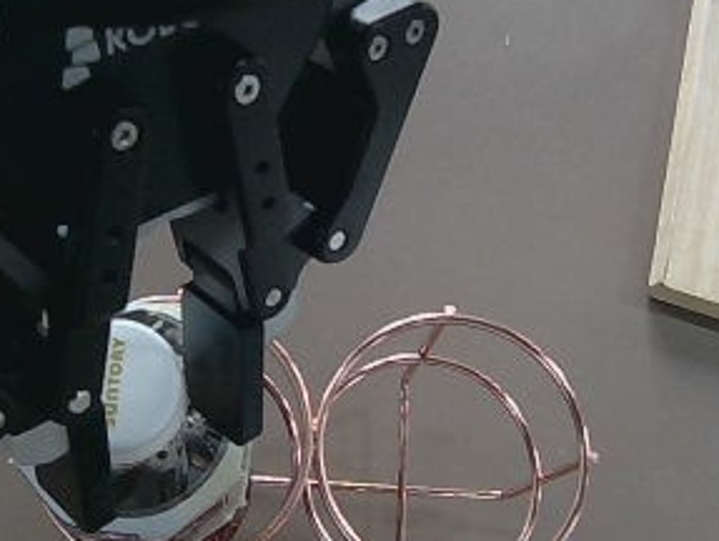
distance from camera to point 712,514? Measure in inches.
20.2 in
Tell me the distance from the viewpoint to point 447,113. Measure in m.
0.556 m
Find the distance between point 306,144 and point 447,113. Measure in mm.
289 mm
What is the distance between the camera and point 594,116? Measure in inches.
22.5 in
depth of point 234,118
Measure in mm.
228 mm
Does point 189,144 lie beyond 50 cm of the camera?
No
